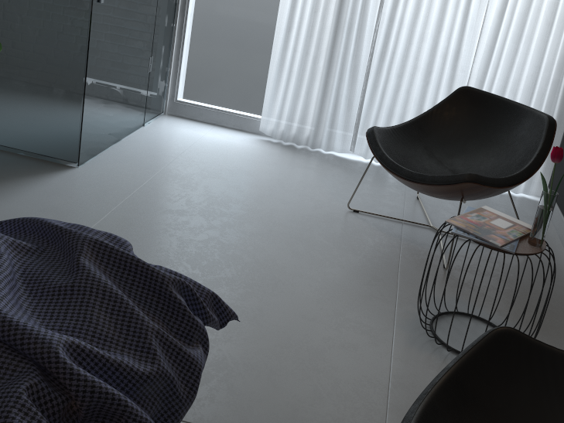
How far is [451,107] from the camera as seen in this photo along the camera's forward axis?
11.8ft

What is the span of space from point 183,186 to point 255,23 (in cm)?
138

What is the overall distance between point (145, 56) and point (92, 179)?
3.20 feet

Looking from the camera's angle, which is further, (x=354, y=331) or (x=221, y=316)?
(x=354, y=331)

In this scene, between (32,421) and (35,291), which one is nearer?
(32,421)

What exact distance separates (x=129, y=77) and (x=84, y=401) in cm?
293

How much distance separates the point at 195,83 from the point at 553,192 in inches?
109

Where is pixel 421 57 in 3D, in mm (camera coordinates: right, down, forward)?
(845, -932, 4047)

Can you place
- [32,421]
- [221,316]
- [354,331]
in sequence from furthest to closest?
1. [354,331]
2. [221,316]
3. [32,421]

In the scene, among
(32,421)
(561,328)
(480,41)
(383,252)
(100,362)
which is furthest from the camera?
(480,41)

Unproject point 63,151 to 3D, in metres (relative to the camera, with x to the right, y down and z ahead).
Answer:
(-1.09, -0.31, 3.46)

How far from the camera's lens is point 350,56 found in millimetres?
4146

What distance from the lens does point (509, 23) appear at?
385cm

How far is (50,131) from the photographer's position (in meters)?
3.44

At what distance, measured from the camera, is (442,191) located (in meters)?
3.02

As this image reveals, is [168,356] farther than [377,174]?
No

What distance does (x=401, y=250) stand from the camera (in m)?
3.20

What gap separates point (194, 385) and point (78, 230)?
0.43 metres

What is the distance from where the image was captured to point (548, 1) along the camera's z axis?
12.5 ft

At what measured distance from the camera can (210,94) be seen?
178 inches

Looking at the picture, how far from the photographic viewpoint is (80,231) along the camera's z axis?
1.54m

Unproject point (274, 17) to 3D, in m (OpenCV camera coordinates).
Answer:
(-0.05, -1.23, 4.25)

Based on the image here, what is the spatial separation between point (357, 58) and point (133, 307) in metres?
3.06
